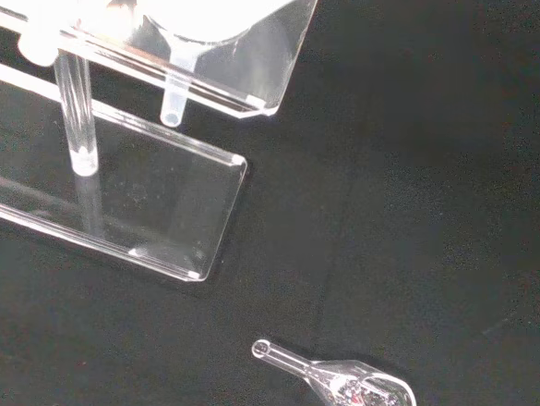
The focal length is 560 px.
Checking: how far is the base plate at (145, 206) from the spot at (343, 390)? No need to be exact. 7 inches
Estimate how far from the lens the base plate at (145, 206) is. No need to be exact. 15 inches
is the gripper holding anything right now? nothing that can be seen
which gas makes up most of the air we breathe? nitrogen
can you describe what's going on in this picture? a clear plastic stand with two flat levels joined by a clear post sits on a dark surface, with a whitish funnel-like piece poking down through the upper level. a small clear piece with a narrow stem and a wider end lies on its own near the bottom of the view. the rest of the surface looks mostly empty.
